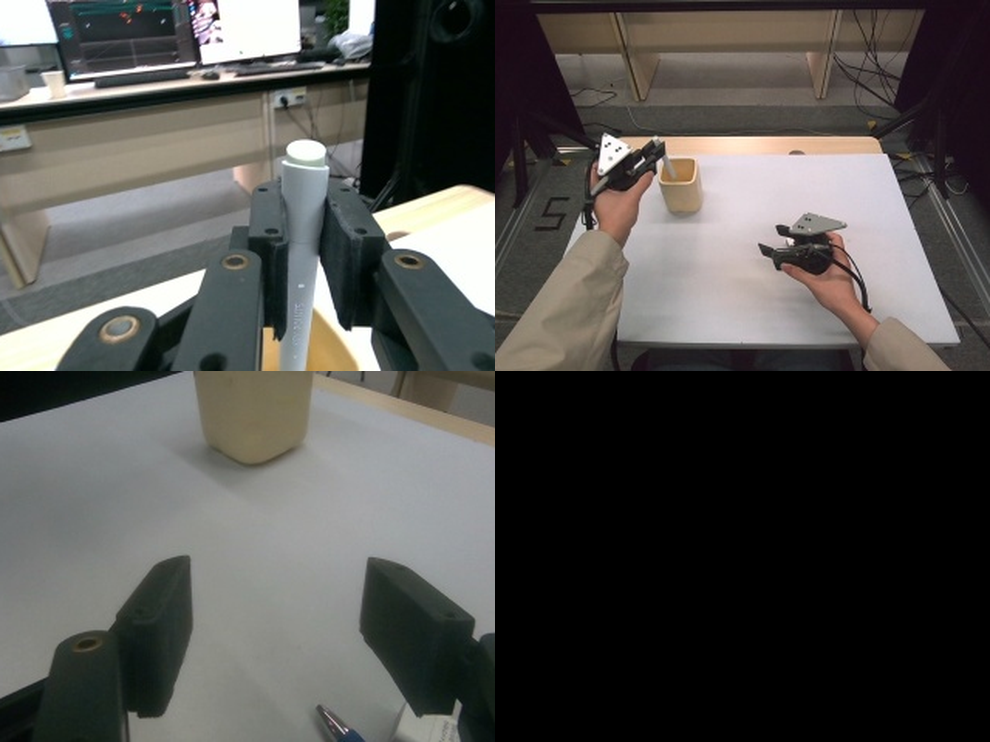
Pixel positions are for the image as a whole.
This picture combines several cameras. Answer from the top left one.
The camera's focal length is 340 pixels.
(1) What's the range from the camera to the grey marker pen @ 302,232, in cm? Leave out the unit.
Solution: 9.6
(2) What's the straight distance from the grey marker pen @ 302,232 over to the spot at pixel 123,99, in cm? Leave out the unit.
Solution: 95.9
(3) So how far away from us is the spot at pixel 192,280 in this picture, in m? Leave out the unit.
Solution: 0.464
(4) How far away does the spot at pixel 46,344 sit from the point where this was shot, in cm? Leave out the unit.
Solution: 38.8
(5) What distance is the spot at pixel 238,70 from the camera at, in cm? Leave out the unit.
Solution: 166.8
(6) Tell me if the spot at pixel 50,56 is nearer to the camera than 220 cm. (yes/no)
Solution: No.
